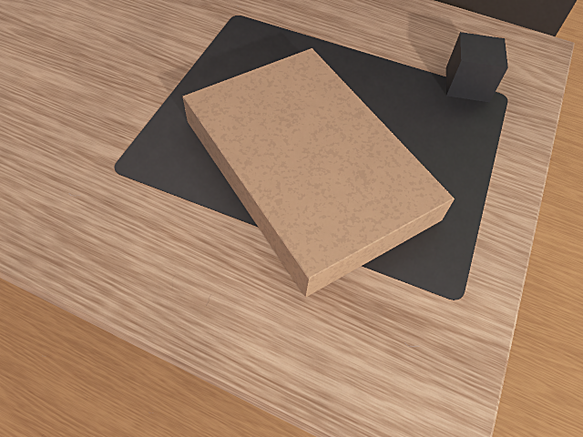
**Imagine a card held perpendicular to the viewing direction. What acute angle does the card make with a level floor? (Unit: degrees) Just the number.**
33

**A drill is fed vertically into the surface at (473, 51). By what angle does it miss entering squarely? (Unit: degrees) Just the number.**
0

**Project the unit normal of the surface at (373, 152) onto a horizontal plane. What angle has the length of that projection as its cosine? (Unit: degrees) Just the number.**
90

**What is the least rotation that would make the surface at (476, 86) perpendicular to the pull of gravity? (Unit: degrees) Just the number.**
90

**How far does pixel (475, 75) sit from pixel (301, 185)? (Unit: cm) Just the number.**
22.3

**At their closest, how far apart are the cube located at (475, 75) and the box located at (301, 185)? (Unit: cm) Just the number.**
10.7

